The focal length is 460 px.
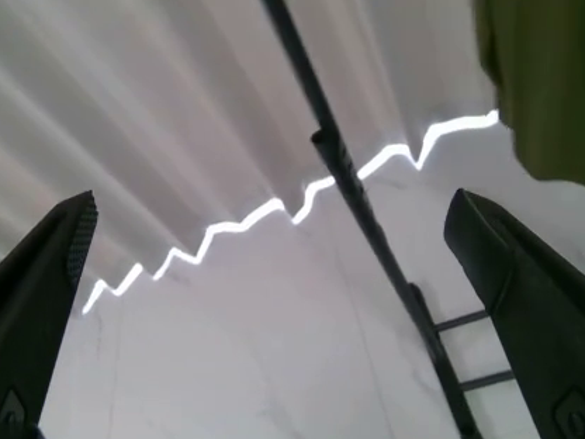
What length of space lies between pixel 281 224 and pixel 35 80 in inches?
32.50

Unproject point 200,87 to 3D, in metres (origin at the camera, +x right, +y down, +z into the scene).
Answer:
(-0.241, -0.345, 1.178)

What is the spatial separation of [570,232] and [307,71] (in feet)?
3.129

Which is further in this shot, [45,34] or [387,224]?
[387,224]

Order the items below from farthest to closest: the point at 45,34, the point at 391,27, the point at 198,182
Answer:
the point at 198,182 > the point at 391,27 > the point at 45,34

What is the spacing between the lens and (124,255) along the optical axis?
152.4cm

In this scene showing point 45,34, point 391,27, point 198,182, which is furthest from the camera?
point 198,182

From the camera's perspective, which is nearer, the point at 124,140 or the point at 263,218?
the point at 124,140

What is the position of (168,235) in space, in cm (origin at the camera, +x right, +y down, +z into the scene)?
(-41.7, 5.4, 150.1)

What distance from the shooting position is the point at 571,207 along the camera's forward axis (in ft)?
3.869

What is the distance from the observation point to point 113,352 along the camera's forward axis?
1.460m

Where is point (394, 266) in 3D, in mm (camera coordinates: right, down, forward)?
(151, 71, 714)

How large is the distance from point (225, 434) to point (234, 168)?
29.36 inches

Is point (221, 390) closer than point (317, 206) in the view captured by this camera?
Yes

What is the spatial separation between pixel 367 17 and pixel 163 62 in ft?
1.669

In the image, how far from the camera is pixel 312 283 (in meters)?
1.326

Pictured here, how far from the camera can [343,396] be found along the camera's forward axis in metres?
1.114

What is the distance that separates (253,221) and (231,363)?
0.484m

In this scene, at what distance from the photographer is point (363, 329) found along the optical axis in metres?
1.192

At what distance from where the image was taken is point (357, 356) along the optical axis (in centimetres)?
115.7

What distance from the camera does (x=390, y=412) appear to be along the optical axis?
41.57 inches

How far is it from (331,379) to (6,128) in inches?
41.05

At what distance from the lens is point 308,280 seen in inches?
52.71
